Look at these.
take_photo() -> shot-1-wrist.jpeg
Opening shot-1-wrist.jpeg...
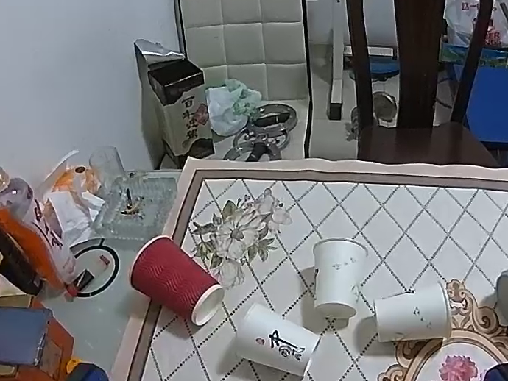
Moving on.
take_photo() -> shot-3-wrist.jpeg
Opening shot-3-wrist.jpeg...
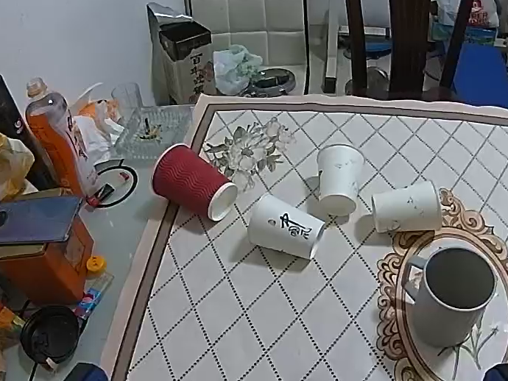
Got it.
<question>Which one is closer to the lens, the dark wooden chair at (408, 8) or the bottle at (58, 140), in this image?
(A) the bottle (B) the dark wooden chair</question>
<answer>A</answer>
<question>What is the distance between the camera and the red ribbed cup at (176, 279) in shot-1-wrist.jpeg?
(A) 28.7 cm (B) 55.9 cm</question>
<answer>B</answer>
